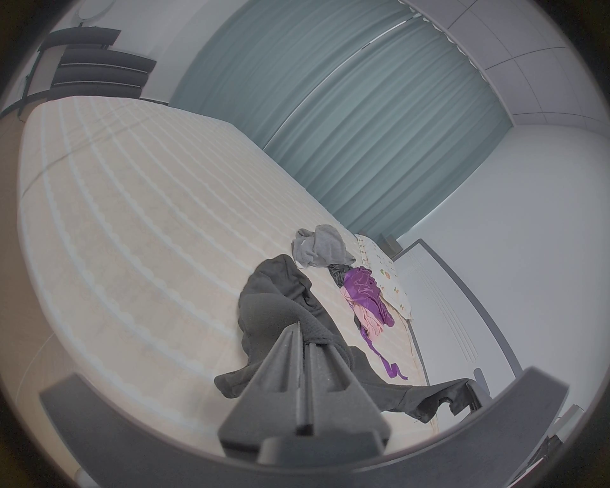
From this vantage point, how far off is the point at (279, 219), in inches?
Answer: 24.7 in from the camera.
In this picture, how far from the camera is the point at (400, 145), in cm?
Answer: Looks like 128.2 cm.
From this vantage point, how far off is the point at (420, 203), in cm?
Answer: Approximately 148.7 cm.
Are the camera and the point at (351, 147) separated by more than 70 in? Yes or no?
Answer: no
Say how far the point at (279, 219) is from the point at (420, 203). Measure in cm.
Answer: About 160.1 cm, straight-line.
